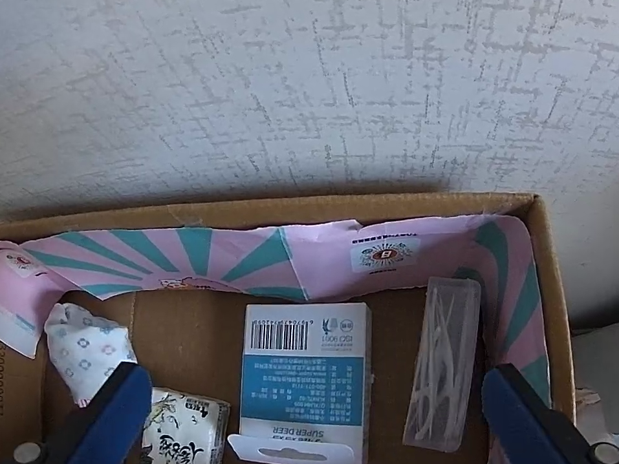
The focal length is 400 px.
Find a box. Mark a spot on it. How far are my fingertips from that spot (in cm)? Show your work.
Where the fingertips would meet: at (311, 361), depth ≈ 12.9 cm
Box: at (307, 355), depth ≈ 18.3 cm
Forward = object depth - fingertip depth = 18.3 - 12.9 = 5.4 cm
Right of the fingertips ≈ -0.1 cm
Down from the fingertips ≈ 1.2 cm
Straight-line distance = sqrt(forward^2 + right^2 + down^2) = sqrt(5.4^2 + (-0.1)^2 + 1.2^2) = 5.5 cm
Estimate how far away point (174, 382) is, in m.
0.210
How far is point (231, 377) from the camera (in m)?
0.206
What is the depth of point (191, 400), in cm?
19.4
